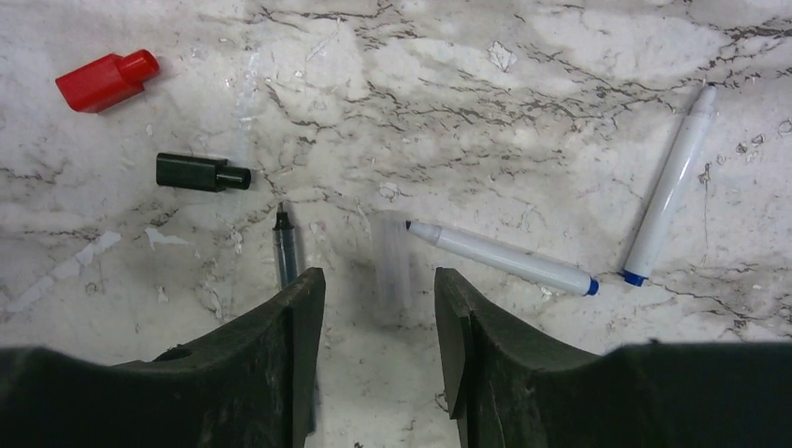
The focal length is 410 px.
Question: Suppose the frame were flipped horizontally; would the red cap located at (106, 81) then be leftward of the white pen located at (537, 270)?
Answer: No

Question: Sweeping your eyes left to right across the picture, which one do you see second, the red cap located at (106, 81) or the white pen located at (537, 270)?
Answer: The white pen

